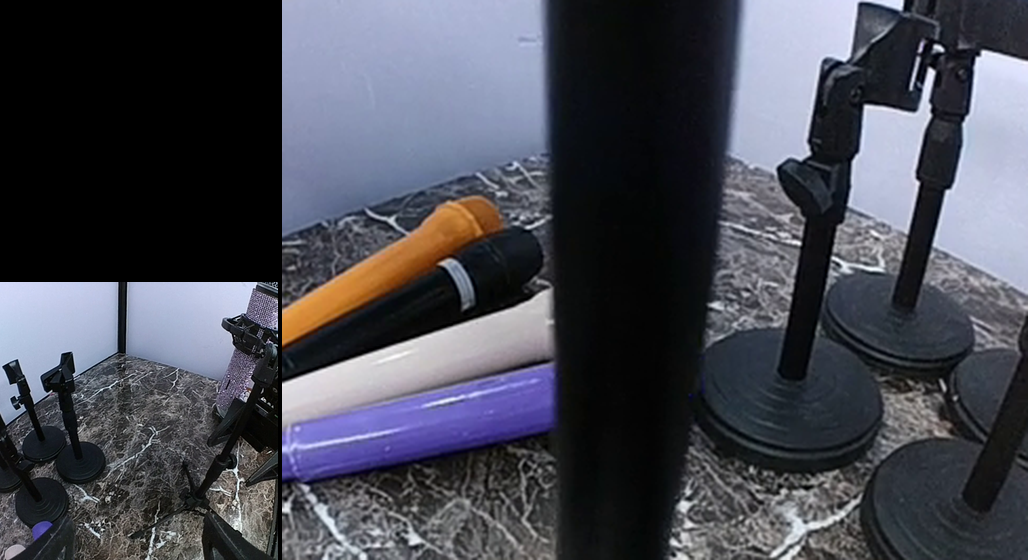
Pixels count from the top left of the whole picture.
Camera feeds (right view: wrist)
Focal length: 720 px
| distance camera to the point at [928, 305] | 47.2 cm. |
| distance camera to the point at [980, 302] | 52.5 cm. |
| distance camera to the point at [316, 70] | 57.6 cm. |
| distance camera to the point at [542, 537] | 31.2 cm. |
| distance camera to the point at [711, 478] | 35.2 cm. |
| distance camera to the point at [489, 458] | 35.4 cm. |
